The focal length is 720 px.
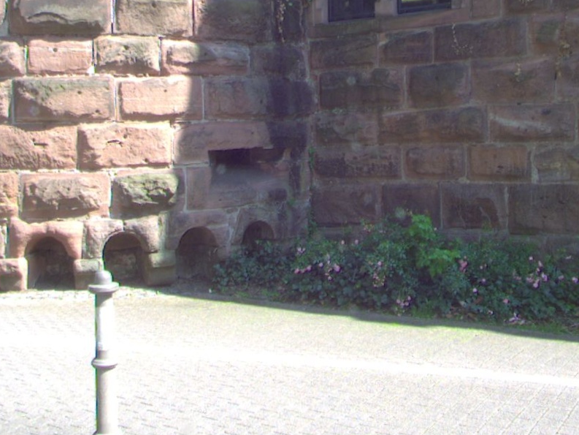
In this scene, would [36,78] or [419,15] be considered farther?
[419,15]

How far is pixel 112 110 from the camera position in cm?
683

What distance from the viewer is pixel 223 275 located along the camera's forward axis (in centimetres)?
746

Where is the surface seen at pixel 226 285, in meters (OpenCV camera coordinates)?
(-0.64, 0.66, 7.34)

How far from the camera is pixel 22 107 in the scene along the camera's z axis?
668 cm

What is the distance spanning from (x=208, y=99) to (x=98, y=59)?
1128mm

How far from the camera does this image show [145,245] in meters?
7.08

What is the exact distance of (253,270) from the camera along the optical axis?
7516 mm

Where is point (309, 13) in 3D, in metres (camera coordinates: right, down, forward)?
(0.22, -2.20, 7.92)

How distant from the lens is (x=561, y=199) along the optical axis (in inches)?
266

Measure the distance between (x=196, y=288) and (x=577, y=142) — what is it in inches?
155

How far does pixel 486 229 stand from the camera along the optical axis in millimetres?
6847

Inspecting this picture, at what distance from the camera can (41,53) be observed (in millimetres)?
6685

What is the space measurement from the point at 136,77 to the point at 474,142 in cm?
340

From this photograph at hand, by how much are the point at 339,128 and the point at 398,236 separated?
1565 millimetres

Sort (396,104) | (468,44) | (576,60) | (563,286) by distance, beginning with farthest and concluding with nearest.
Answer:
(396,104), (468,44), (576,60), (563,286)

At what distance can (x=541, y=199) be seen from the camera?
6843 millimetres

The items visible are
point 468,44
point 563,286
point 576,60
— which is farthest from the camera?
point 468,44

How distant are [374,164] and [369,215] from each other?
539 millimetres

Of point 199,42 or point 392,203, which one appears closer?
point 199,42

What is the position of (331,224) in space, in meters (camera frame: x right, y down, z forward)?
(0.47, 0.08, 8.08)

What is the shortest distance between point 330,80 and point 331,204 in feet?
4.32

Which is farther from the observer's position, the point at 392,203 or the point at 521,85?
the point at 392,203
